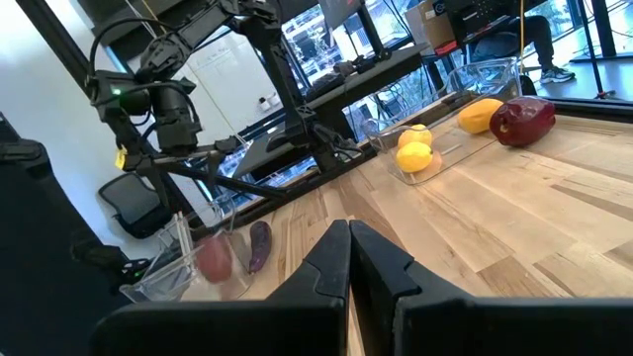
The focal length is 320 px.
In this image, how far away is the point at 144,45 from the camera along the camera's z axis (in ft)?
10.53

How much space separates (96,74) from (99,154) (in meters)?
3.14

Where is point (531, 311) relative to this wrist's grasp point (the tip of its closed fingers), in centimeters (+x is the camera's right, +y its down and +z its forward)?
(1.3, -0.4, -7.3)

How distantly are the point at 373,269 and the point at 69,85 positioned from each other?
12.423 feet

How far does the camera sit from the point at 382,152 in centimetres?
74.7

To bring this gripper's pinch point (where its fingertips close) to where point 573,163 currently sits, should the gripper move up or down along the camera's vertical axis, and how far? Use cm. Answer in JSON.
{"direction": "up", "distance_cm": 3.6}

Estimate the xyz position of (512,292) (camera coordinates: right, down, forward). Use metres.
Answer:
(0.165, 0.099, 0.277)

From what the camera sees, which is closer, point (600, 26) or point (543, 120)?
point (543, 120)

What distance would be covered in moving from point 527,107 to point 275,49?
50.1cm

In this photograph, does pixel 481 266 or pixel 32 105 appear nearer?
pixel 481 266

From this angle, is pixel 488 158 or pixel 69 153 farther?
pixel 69 153

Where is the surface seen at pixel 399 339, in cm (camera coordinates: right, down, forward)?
(1.4, 3.0, 5.8)

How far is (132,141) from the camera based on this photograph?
1.669 ft

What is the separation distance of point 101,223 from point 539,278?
11.747 ft

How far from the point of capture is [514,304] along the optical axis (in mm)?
37

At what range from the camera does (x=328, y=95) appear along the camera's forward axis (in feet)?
3.49

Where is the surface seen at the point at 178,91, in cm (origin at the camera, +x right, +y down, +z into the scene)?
(-24.1, -14.5, 53.4)

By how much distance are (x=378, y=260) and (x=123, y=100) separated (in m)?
0.54

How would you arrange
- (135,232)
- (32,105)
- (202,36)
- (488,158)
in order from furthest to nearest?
(135,232) → (32,105) → (202,36) → (488,158)

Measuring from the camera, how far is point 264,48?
2.285ft

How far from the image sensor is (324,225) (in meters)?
0.57

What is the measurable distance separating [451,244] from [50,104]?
11.922 ft

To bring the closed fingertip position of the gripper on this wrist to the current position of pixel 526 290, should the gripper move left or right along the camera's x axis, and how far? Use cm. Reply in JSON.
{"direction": "right", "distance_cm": 16.3}

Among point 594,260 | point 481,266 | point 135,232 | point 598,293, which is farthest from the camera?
point 135,232

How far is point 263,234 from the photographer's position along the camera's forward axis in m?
0.61

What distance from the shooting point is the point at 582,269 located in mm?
264

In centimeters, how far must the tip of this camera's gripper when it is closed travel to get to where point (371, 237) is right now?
2.0
